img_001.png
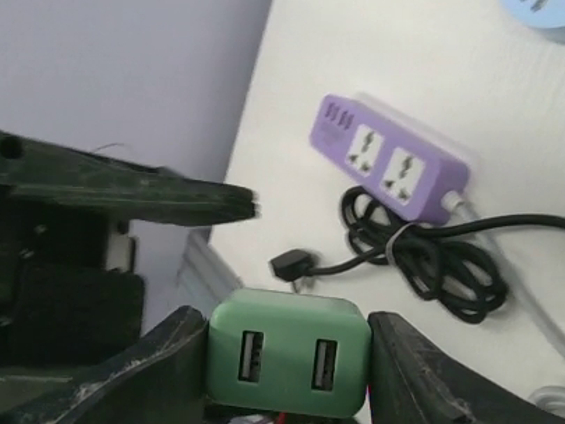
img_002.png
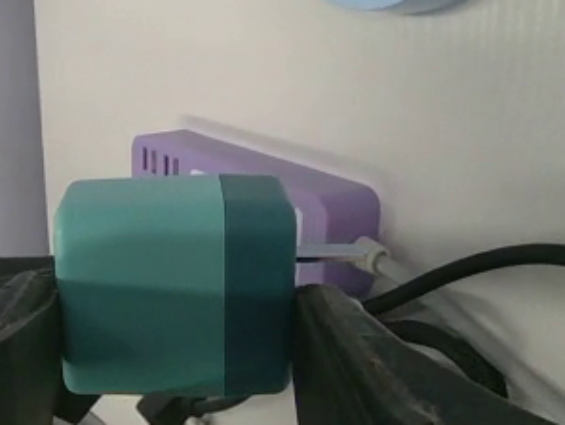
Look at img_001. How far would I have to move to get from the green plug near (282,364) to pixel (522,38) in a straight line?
31.4 cm
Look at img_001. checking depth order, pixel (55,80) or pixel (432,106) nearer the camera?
pixel (432,106)
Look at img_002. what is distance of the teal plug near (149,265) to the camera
13.3 cm
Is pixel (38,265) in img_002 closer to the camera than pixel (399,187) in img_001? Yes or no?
yes
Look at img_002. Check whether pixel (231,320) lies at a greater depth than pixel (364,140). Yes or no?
no
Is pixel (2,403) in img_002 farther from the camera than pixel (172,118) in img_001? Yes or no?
no
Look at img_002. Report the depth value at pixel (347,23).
31.9 cm
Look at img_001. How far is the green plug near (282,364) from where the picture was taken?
12.3 cm
